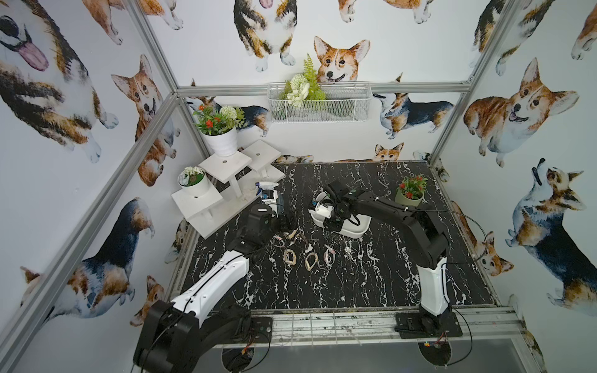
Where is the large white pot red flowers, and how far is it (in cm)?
(218, 128), 86.1 cm
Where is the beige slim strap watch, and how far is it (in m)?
(309, 267), 0.857 m
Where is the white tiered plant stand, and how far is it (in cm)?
(235, 177), 101.3 cm
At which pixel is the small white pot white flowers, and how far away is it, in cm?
(193, 180), 85.9 cm
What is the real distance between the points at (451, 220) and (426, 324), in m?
0.514
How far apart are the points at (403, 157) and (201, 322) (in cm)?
115.8
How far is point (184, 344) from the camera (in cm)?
39.2
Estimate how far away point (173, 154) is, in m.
0.929
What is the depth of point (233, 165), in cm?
92.5
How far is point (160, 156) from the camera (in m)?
0.850
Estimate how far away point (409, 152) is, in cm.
124.9
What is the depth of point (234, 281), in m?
0.547
